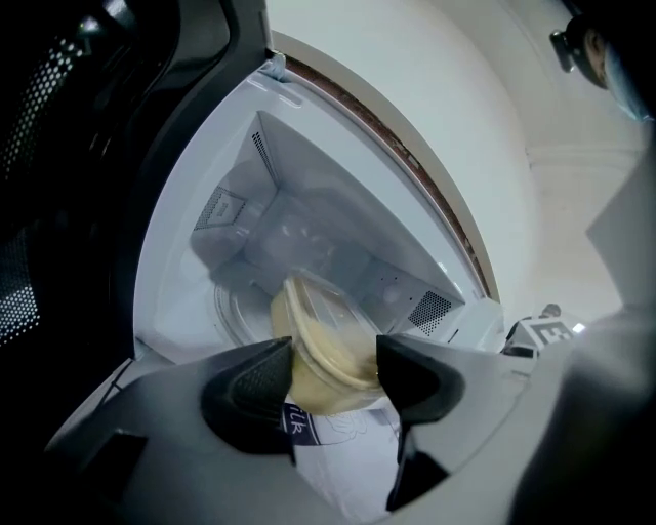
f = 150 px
<question>Along the viewing direction, how far away is the point at [411, 330]?</question>
<answer>approximately 20.6 cm</answer>
<question>What's the camera depth reading for the point at [325, 147]?</question>
<answer>approximately 7.9 cm</answer>
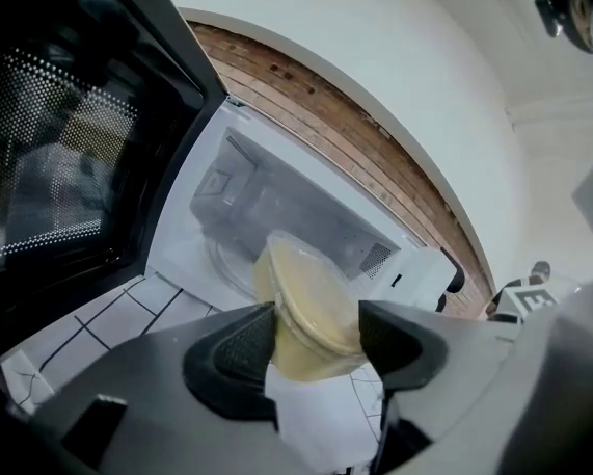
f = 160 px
<question>Along the viewing direction, how far away is the point at [395, 236]?</question>
<answer>approximately 19.5 cm</answer>
<question>What's the camera depth reading for the point at [449, 272]?</question>
<answer>approximately 19.0 cm</answer>
